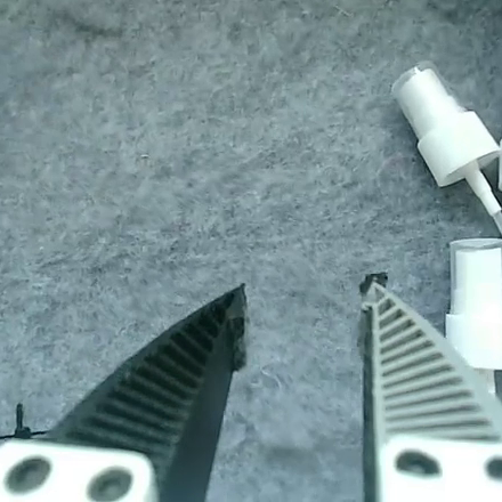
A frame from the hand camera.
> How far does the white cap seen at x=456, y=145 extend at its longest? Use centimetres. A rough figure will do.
4
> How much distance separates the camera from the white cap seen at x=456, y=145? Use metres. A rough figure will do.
0.17
